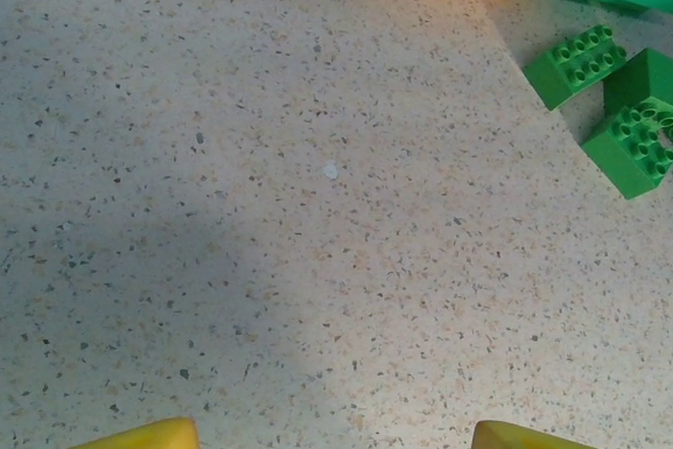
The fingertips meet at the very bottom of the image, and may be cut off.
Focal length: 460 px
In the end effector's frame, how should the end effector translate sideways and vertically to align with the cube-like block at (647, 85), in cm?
19.1 centimeters to the right and 5.3 centimeters up.
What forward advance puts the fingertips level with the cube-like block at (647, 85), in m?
About 0.236 meters.
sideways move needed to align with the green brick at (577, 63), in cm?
14.9 centimeters to the right.
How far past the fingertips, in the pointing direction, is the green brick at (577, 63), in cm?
About 24.2 centimeters.
